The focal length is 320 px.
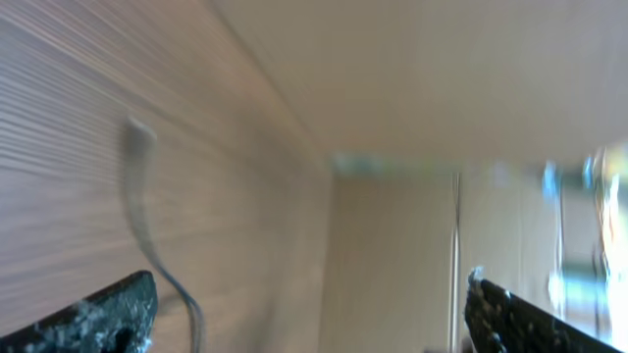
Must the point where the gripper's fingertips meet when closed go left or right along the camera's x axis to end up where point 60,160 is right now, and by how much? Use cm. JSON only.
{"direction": "left", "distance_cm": 18.6}

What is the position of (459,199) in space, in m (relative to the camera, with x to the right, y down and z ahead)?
(0.488, 0.076, 1.073)

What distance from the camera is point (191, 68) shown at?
37.2 centimetres

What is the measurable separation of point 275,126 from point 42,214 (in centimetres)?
43.3

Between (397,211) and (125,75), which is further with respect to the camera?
(397,211)

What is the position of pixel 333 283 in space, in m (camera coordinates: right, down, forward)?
(0.065, 0.385, 1.147)

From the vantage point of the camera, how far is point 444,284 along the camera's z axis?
105.1 cm

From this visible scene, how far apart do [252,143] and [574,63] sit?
20.11 inches

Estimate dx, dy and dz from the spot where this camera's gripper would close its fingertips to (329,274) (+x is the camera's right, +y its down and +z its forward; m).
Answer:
(0.052, 0.318, 1.060)

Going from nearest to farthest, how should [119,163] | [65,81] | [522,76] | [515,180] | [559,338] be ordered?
[559,338]
[65,81]
[119,163]
[522,76]
[515,180]

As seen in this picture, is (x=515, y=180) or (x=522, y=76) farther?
(x=515, y=180)

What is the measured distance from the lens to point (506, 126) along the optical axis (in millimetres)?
745

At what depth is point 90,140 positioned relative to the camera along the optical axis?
253mm

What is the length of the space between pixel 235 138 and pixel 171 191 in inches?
5.97

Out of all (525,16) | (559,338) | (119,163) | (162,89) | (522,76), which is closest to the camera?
(559,338)

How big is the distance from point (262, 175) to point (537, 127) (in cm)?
64.5

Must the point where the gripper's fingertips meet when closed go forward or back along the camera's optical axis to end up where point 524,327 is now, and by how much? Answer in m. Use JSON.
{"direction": "back", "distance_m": 0.026}

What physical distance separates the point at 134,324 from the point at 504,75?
0.61 m

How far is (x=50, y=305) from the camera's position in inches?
9.02

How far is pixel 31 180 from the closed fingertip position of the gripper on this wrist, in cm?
22.8

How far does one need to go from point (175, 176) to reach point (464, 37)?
1.404 feet

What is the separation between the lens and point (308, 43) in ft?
1.62

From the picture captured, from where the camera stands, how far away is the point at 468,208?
106.1 centimetres

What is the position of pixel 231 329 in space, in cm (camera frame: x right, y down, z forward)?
(-12.9, 23.5, 48.7)

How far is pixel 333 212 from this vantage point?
1.19m

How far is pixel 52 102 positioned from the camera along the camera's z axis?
0.736 feet

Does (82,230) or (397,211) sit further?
(397,211)
